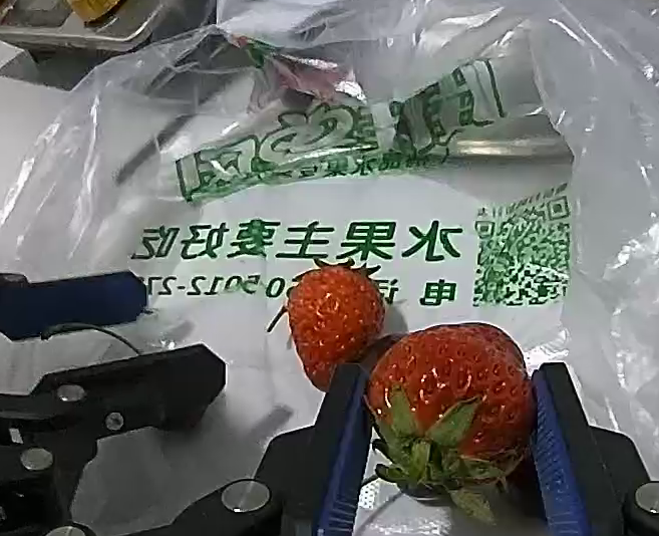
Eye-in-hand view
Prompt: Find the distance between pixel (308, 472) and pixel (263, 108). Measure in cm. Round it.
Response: 24

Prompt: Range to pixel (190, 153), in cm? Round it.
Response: 31

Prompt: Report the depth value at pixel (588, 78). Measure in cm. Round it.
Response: 13

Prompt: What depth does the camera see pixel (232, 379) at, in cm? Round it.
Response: 22

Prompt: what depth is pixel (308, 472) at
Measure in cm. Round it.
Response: 9

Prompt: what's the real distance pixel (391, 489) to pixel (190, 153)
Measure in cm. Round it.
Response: 20

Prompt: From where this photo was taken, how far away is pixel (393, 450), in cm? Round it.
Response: 11

